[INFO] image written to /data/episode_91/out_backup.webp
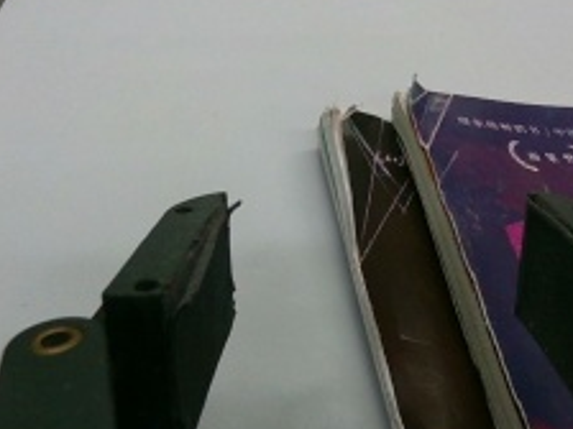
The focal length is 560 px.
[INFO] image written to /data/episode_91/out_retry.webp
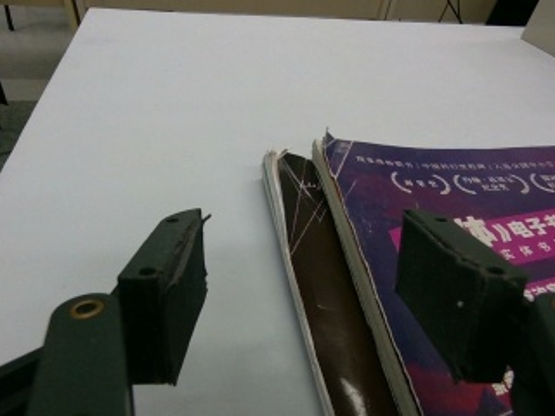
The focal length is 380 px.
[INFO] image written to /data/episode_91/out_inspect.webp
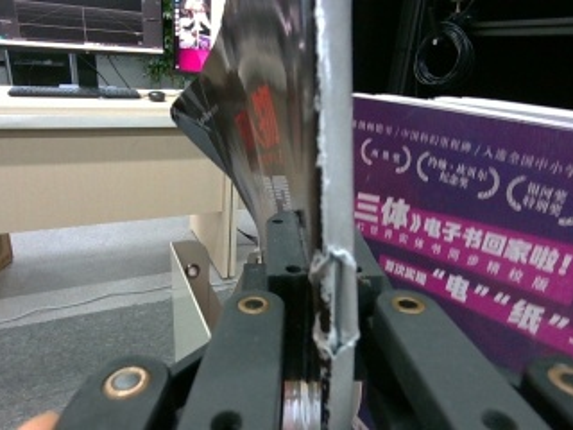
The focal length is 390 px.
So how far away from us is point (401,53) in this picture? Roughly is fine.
1.25 metres.

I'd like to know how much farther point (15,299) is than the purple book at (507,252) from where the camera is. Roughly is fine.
1.29 metres.

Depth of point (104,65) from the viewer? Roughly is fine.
1.65 metres.

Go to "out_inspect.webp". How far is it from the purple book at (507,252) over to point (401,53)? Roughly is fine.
1.23 metres.

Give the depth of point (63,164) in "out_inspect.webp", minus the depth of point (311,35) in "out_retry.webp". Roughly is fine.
0.88 metres.

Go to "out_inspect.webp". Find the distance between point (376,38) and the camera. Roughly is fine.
1.25 metres.

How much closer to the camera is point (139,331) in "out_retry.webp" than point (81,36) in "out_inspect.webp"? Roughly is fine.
1.41 metres.

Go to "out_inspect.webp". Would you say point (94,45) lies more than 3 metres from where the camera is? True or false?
False.

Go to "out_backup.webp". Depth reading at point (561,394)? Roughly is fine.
0.11 metres.

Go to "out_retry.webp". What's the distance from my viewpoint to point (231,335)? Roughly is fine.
0.13 metres.

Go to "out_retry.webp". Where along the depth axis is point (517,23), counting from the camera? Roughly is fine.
1.39 metres.

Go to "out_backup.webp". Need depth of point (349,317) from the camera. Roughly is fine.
0.14 metres.

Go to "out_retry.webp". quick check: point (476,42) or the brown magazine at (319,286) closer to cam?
The brown magazine at (319,286).

